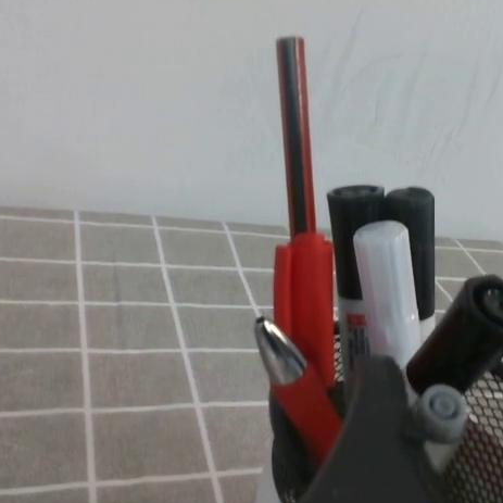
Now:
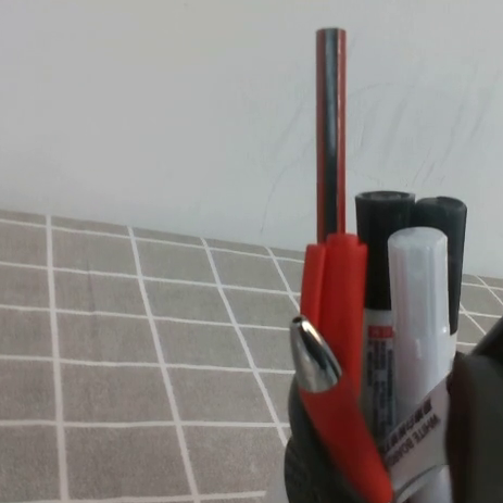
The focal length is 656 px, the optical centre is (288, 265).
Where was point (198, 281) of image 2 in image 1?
[219, 266]
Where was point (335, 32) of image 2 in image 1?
[293, 40]
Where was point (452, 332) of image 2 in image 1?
[424, 317]
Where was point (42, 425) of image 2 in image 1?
[72, 412]
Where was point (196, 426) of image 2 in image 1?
[214, 407]
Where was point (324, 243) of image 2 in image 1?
[291, 244]
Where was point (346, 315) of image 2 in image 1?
[314, 310]
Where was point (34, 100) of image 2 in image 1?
[51, 103]
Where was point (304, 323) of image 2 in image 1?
[267, 323]
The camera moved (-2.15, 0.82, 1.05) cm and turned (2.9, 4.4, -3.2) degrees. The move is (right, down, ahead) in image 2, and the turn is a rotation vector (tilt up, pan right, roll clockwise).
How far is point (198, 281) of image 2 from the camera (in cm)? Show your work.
Match in image 1: (219, 266)
Lens distortion: small
Without the rotation = (219, 266) rotated by (-2.9, -4.4, 3.2) degrees = (167, 294)
Parallax in x = 167 - 198 = -31 px
Pixels from centre = 167 - 288 = -121 px
Depth = (focal length * move right - pixels from centre * move ahead) / parallax = (656 * (-2.15) - (-121) * 1.05) / (-31) = (-1410.4 - (-127.05)) / (-31) = -1283.35 / (-31) = 41.4 cm
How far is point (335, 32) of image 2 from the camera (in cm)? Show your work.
Match in image 1: (293, 40)
Lens distortion: small
Without the rotation = (293, 40) rotated by (-2.9, -4.4, 3.2) degrees = (254, 75)
Parallax in x = 254 - 335 = -81 px
Pixels from centre = 254 - 288 = -34 px
Depth = (focal length * move right - pixels from centre * move ahead) / parallax = (656 * (-2.15) - (-34) * 1.05) / (-81) = (-1410.4 - (-35.7)) / (-81) = -1374.7 / (-81) = 17.0 cm
